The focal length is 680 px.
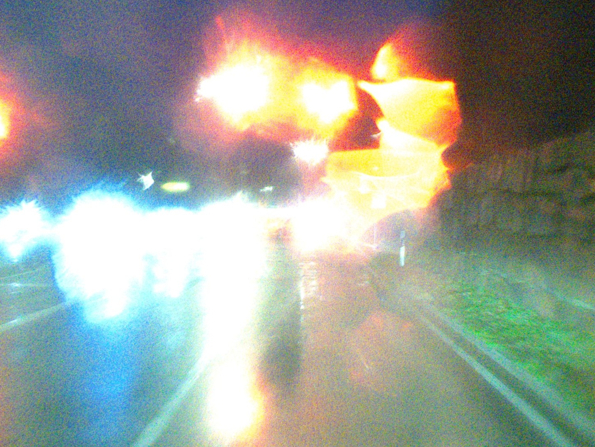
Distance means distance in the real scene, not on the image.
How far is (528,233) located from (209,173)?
96.2ft

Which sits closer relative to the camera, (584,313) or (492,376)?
(492,376)

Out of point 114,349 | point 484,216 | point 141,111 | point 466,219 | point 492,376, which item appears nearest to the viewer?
point 492,376

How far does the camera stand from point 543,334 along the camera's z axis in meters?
7.92

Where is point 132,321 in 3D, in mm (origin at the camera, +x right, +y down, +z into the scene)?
(-2367, 1342, 9850)

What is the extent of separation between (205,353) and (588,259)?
4.61 meters

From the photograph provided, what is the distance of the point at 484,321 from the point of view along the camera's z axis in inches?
360

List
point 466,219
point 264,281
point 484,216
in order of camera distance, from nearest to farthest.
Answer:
1. point 484,216
2. point 466,219
3. point 264,281

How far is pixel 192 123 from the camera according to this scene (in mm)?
38046

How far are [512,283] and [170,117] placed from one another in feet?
97.8

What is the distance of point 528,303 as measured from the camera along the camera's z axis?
31.9 feet

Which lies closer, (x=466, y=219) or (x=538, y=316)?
(x=538, y=316)

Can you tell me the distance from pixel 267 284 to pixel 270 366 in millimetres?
7834

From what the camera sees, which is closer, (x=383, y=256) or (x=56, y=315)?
(x=56, y=315)

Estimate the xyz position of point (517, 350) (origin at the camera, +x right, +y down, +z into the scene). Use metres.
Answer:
(2.44, 1.35, 7.46)

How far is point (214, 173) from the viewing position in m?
38.4

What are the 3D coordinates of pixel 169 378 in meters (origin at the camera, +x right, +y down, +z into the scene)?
(-1.26, 1.45, 6.74)

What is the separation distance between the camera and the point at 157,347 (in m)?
7.80

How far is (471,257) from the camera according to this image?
43.3 ft

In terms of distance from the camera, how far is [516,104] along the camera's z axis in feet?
81.4

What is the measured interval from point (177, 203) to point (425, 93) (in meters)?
15.0

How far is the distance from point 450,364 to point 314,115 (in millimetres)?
22266

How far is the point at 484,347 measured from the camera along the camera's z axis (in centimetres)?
822
